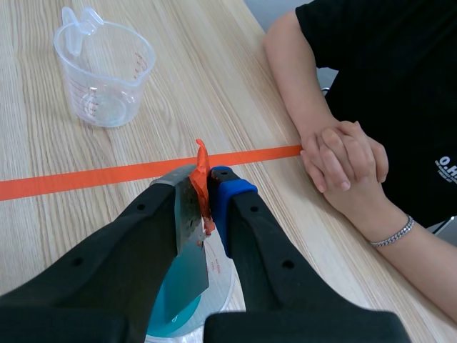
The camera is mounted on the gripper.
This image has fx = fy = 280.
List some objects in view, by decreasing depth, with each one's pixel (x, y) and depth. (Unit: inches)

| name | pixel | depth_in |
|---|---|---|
| silver chain bracelet | [407, 228] | 14.8 |
| clear plastic measuring cup | [106, 66] | 13.3 |
| orange tape strip | [20, 188] | 10.1 |

